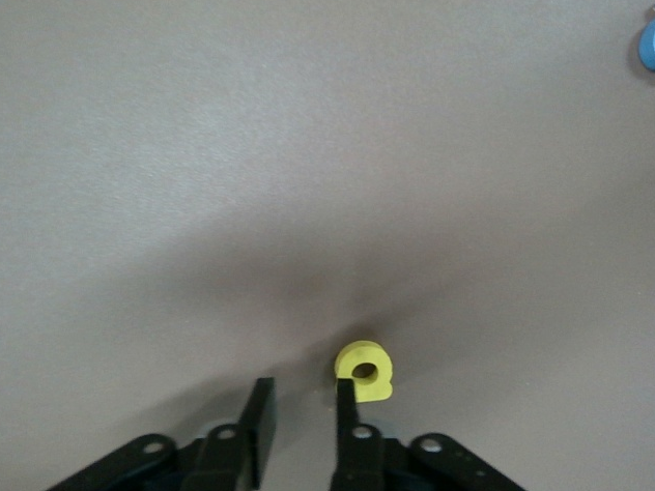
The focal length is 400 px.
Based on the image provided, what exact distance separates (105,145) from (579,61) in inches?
8.25

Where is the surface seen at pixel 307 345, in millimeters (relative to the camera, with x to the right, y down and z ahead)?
(-9, 44, 174)

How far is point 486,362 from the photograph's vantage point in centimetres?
19.0

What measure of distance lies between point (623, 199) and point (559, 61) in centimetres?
7.4

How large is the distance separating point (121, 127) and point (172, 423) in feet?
0.400

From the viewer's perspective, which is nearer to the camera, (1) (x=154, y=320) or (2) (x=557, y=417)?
(1) (x=154, y=320)

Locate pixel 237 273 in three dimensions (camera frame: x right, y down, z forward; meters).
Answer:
(-0.037, 0.012, 0.167)

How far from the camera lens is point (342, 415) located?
0.423 ft

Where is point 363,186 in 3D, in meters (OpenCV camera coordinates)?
(0.015, -0.025, 0.173)

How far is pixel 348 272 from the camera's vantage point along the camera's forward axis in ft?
0.573

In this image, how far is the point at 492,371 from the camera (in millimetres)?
191

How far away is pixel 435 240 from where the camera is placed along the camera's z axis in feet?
0.591

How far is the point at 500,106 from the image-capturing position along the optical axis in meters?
0.180

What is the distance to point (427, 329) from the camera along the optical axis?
0.601ft

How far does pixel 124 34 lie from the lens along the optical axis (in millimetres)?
153

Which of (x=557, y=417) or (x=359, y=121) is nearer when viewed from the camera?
(x=359, y=121)

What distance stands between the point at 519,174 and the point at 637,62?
7.9 cm

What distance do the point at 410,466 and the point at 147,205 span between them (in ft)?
0.430

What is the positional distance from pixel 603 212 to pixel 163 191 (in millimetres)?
202

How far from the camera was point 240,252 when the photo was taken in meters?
0.167

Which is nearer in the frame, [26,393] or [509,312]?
[26,393]
